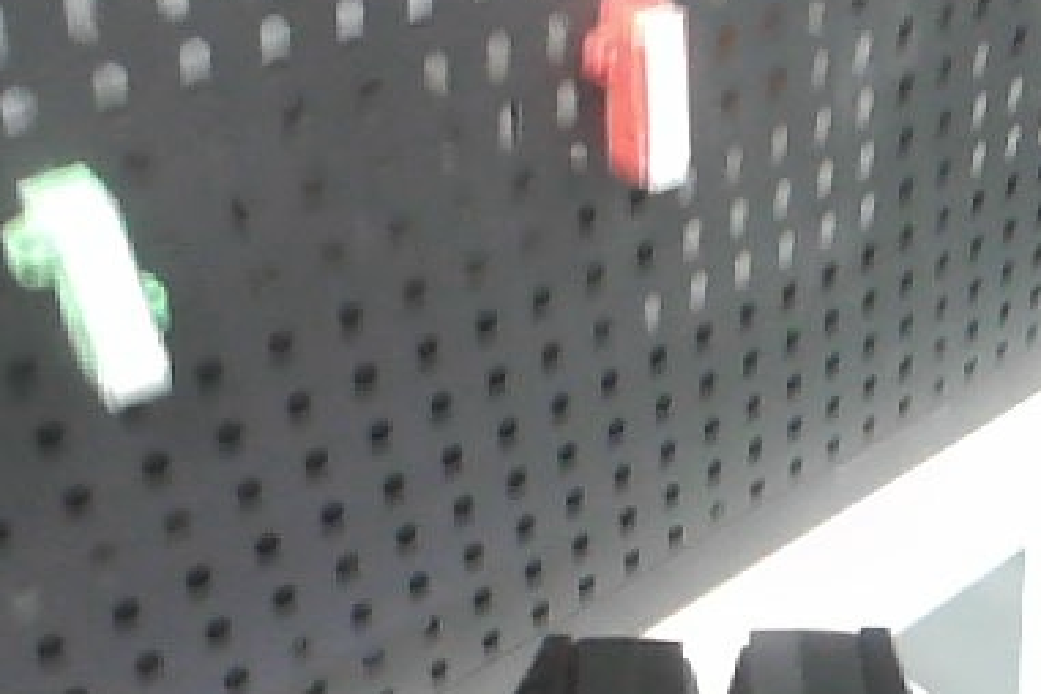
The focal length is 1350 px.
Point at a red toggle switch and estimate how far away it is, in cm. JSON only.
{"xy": [637, 50], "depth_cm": 30.4}
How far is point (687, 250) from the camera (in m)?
0.363
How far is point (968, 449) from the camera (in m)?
0.482
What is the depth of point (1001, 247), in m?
0.450
